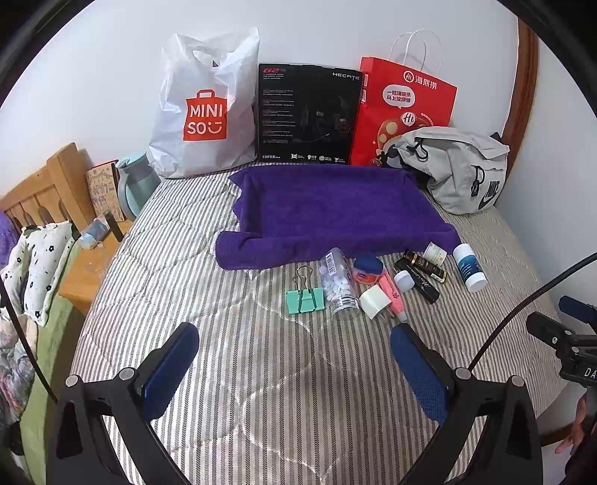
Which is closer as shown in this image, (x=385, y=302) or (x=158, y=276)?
(x=385, y=302)

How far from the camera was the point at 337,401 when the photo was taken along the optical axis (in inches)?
7.45

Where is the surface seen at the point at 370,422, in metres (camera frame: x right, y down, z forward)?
(0.073, 0.160, 0.173)

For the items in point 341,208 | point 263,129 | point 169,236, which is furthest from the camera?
point 263,129

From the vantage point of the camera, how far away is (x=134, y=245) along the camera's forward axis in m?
0.316

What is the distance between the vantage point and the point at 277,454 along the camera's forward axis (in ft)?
0.499

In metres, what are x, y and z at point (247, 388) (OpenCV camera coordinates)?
(-0.047, 0.127, 0.196)

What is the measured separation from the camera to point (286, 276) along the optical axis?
0.290m

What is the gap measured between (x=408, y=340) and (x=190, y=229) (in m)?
0.348

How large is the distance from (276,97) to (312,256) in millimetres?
339

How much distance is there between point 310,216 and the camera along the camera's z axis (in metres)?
0.365

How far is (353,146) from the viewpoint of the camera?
0.462m

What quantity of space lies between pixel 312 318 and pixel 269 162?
0.389m

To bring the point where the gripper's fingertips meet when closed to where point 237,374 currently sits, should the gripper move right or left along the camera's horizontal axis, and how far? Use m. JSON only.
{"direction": "left", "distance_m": 0.057}

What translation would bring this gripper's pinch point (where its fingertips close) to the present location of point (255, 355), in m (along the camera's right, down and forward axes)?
(-0.041, 0.065, 0.090)

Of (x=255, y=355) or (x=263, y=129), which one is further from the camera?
(x=263, y=129)

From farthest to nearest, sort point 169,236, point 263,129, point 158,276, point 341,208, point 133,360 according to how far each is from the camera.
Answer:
1. point 263,129
2. point 341,208
3. point 169,236
4. point 158,276
5. point 133,360

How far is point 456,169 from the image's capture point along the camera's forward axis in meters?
0.347

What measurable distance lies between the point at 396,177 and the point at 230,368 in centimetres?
46.2

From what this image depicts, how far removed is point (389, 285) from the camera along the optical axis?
27.1cm

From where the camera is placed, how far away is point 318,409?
18.5cm

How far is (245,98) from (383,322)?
1.448 feet

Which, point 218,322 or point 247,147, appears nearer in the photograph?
point 218,322

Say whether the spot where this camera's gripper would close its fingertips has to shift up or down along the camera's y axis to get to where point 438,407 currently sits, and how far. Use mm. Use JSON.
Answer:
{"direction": "down", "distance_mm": 17}

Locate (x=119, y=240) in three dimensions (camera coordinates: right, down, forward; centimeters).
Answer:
(-53.4, -5.8, 54.5)

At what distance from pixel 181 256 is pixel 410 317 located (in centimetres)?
32.3

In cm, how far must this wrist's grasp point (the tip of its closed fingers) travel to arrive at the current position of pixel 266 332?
12.1
